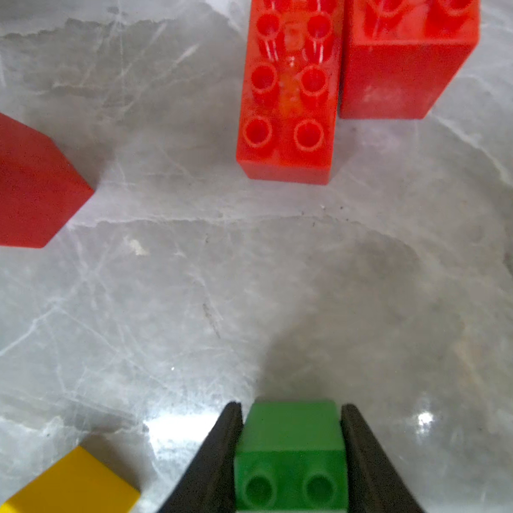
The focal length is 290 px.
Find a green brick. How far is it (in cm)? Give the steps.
Pixel: (290, 451)
Endpoints: (235, 457), (345, 455)
Size in the image = sqrt((345 - 235)**2 + (457 - 455)**2) = 110 px
Physical size ~ 3.0 cm
Distance = focal length * physical size / size in the image = 290 * 3.0 / 110 = 7.9 cm
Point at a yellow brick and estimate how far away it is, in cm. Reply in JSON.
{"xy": [77, 487], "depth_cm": 10.1}
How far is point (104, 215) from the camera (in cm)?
11.8
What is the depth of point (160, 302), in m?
0.12
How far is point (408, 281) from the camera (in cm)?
10.8
